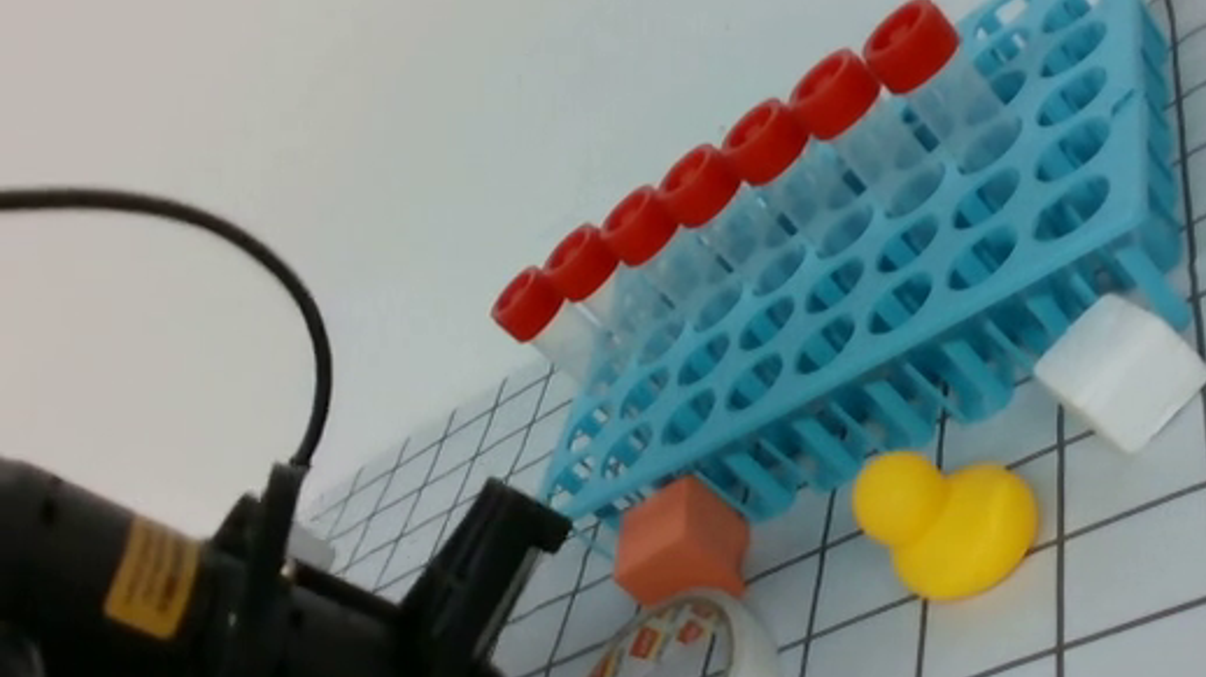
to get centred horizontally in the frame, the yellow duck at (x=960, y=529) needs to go left.
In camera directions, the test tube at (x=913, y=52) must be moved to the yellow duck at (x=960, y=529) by 0.3 inches to the right, 5.7 inches down and 1.7 inches back.
